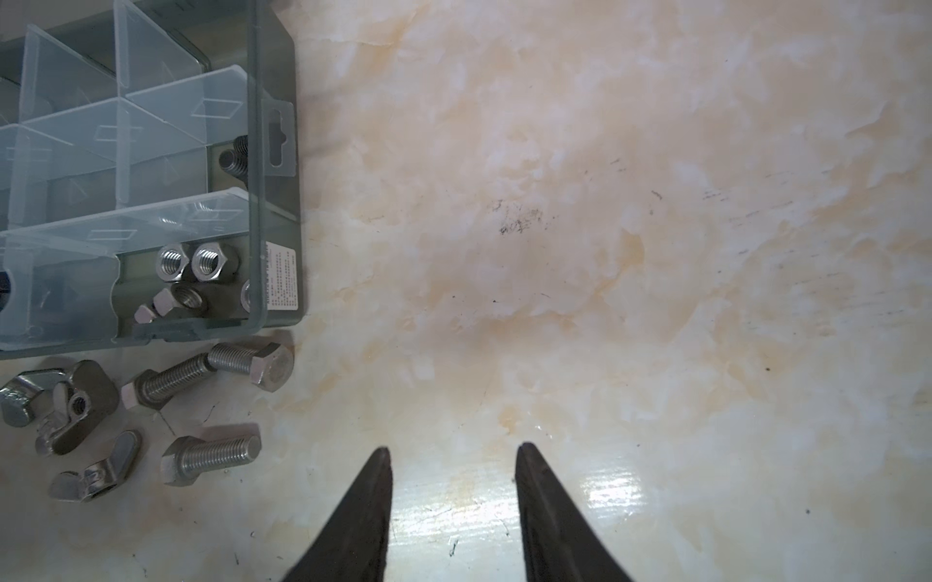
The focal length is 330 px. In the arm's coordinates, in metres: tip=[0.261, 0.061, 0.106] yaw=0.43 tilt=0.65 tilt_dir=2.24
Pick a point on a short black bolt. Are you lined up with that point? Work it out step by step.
Short black bolt: at (236, 159)
Going straight down, the gripper lands at: (488, 407)
Error right in the image ≈ -0.145 m
Error up in the image ≈ 0.134 m
Image right, in the arm's axes = (cos(yaw), sin(yaw)) = (cos(0.43), sin(0.43)) = (0.909, 0.417)
Image up, in the arm's axes = (-sin(yaw), cos(yaw)) = (-0.417, 0.909)
Move = error right × image right + error up × image up = -0.145 × (0.909, 0.417) + 0.134 × (-0.417, 0.909) = (-0.188, 0.061) m
Goal = tip + move = (0.261, 0.061) + (-0.188, 0.061) = (0.073, 0.122) m
Length of the move = √((-0.188)² + 0.061²) = 0.198 m
Lined up (within 0.02 m)? 0.198 ≥ 0.02, so no
